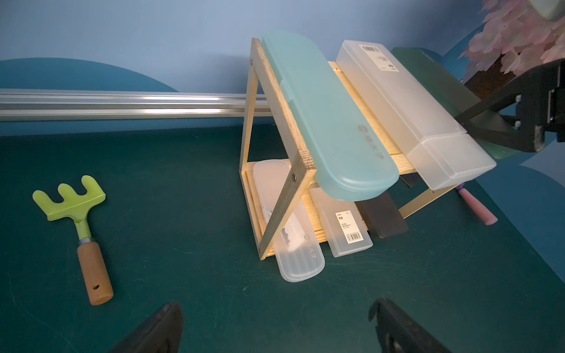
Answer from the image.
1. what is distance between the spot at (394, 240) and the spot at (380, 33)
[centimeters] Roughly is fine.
40 centimeters
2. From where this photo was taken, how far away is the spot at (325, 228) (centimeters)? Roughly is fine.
About 34 centimeters from the camera.
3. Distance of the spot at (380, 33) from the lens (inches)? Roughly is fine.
Somewhere near 16 inches.
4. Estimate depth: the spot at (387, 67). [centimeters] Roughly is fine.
Somewhere near 23 centimeters.
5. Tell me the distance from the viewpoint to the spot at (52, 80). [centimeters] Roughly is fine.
Its depth is about 30 centimeters.
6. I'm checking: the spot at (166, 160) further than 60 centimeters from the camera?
No.
